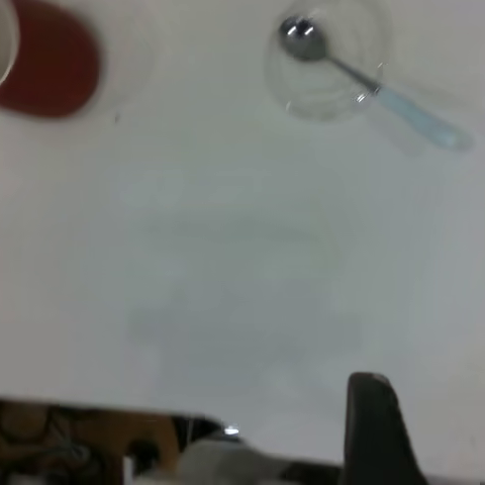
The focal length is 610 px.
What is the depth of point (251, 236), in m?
0.452
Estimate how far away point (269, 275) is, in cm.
44.8
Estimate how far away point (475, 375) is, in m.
0.396
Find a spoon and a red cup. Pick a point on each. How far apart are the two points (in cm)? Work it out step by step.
Spoon: at (304, 40), depth ≈ 42.0 cm
Red cup: at (23, 56), depth ≈ 41.8 cm
Difference in the image plane ≈ 19.0 cm
Depth difference = 42.0 - 41.8 = 0.2 cm
Straight-line distance = sqrt(difference in the image plane^2 + depth difference^2) = sqrt(19.0^2 + 0.2^2) = 19.0 cm
